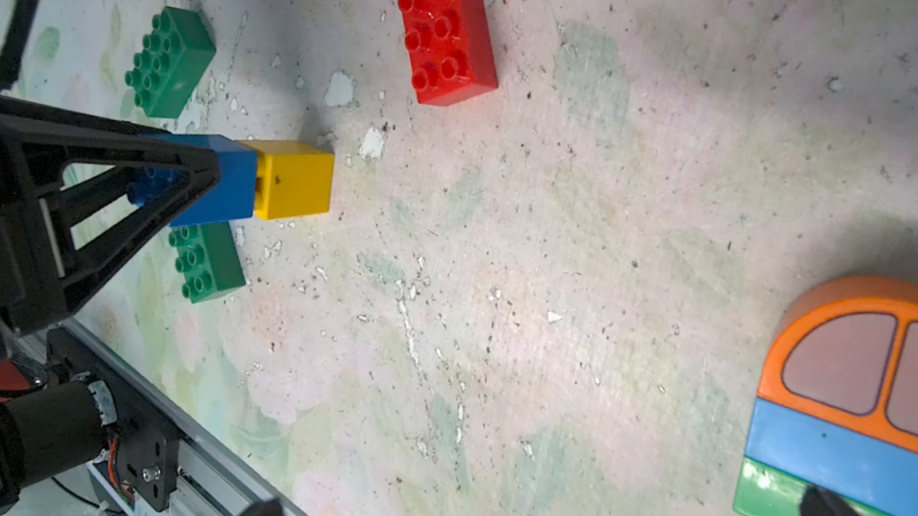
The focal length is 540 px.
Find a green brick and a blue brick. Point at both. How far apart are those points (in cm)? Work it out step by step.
Green brick: pixel (178, 52), depth ≈ 33.8 cm
Blue brick: pixel (892, 479), depth ≈ 15.3 cm
Difference across the image ≈ 36.0 cm
Depth difference = 33.8 - 15.3 = 18.5 cm
Straight-line distance = sqrt(difference across the image^2 + depth difference^2) = sqrt(36.0^2 + 18.5^2) = 40.5 cm
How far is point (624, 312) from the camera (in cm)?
22.3
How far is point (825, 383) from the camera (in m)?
0.160
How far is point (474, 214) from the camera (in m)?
0.256
